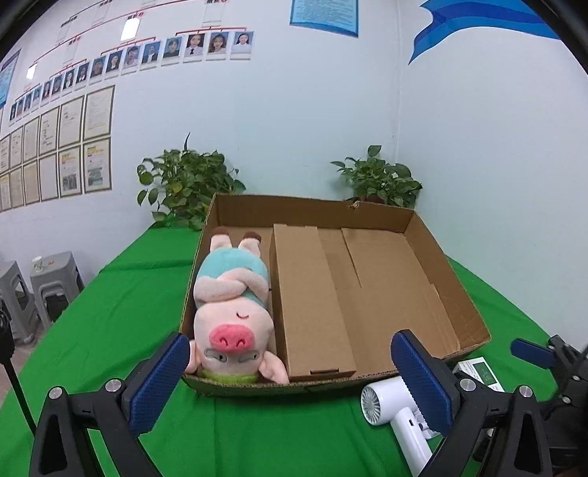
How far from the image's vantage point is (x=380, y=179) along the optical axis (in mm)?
1101

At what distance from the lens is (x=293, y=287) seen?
359 mm

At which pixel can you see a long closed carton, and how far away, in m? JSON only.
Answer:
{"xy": [309, 296], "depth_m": 0.350}

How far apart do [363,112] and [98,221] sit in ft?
5.845

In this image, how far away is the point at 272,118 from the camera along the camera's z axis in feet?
3.946

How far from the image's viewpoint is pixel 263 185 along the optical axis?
1.324 m

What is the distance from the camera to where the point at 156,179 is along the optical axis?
110.9 cm

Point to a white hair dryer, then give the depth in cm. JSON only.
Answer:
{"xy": [384, 398], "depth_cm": 22.8}

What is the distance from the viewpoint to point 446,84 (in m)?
0.768

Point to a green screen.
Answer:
(480,370)

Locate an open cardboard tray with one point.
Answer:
[427,232]

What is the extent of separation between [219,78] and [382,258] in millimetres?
1246

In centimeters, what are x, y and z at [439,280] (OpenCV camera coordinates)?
(31.6, 8.5, 45.5)

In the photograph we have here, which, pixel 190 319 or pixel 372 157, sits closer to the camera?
pixel 190 319

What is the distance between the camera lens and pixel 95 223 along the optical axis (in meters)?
1.240

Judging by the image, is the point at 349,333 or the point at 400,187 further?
the point at 400,187

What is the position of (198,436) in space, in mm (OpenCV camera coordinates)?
(-114, 232, 200)

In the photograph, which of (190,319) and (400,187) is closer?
(190,319)

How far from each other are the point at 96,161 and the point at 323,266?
158.3 centimetres

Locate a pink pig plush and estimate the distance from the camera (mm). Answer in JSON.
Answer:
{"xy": [230, 303], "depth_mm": 290}

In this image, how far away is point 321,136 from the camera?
1258 mm

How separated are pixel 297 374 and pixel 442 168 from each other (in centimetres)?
102.2
